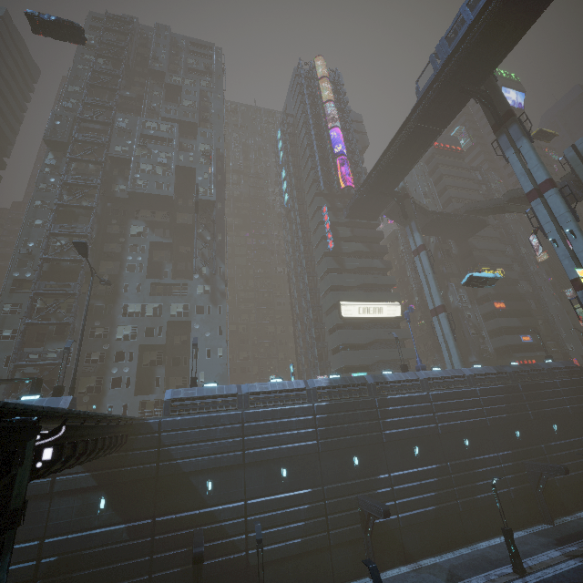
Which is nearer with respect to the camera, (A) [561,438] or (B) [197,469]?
(B) [197,469]

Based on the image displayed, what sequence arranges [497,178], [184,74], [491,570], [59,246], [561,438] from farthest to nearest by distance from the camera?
[497,178], [184,74], [59,246], [561,438], [491,570]

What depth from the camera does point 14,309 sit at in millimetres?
33844

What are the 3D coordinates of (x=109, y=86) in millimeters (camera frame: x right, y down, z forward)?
(-29652, -33368, 47562)

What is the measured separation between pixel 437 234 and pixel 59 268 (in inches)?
2256

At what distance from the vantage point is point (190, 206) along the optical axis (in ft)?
149

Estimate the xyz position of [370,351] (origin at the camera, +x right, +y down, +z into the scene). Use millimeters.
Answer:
(11235, 8507, 41562)

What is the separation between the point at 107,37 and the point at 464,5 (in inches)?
2460

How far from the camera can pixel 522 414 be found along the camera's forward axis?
30406 mm

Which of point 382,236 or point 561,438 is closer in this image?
point 561,438

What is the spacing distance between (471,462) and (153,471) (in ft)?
88.6

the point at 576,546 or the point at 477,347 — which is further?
the point at 477,347

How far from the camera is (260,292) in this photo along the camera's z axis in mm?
70688

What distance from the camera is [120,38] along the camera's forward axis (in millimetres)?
54656

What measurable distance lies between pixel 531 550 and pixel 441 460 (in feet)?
25.4

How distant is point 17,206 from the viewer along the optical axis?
67.6 meters

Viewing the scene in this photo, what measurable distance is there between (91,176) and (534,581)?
6072cm

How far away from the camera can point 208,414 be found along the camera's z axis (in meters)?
22.7

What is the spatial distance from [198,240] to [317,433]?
3219 cm

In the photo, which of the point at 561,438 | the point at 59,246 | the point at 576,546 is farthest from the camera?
the point at 59,246

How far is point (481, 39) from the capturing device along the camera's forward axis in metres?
26.8

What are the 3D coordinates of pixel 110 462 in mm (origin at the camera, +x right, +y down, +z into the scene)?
(-12115, 11444, 19531)

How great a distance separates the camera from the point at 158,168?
4362 centimetres
